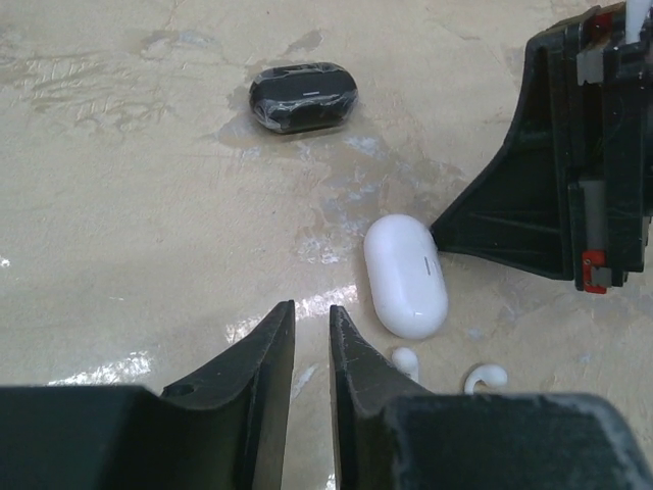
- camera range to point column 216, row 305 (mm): 200
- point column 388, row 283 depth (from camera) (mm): 200
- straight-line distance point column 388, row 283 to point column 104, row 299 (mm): 139
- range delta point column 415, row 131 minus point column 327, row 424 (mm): 74
